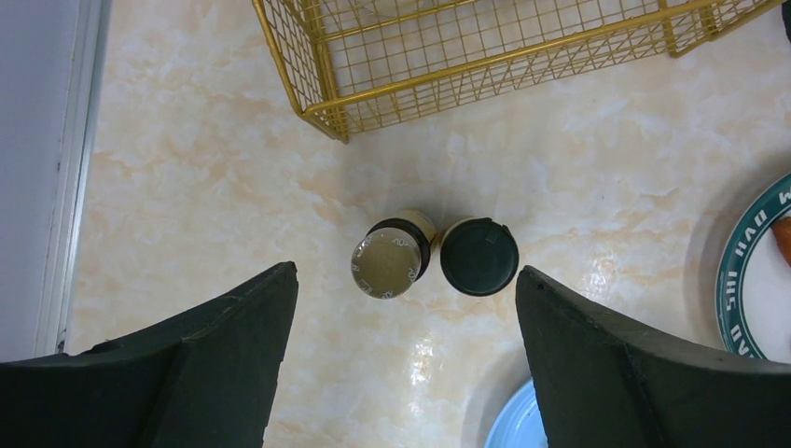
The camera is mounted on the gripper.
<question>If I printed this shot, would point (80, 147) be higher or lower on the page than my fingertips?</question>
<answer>higher</answer>
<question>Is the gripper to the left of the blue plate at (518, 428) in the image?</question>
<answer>yes</answer>
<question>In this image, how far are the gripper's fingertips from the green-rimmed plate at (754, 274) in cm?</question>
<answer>28.7 cm</answer>
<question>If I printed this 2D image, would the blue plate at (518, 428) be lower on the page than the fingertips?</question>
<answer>yes</answer>
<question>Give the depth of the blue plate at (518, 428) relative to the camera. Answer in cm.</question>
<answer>30.3 cm</answer>
